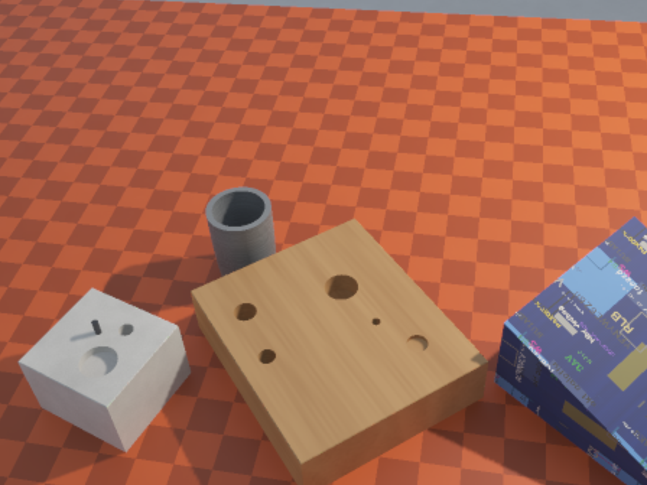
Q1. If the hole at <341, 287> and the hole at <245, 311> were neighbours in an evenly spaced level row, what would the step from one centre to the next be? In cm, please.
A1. 6

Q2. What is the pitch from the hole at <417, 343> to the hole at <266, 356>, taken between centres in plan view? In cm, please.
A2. 9

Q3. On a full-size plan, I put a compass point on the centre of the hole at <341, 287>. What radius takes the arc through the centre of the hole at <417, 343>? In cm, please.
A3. 7

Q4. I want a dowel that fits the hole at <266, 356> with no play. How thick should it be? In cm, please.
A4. 1

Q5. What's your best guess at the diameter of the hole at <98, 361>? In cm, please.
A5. 2

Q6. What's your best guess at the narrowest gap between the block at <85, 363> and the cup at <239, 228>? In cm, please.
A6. 7

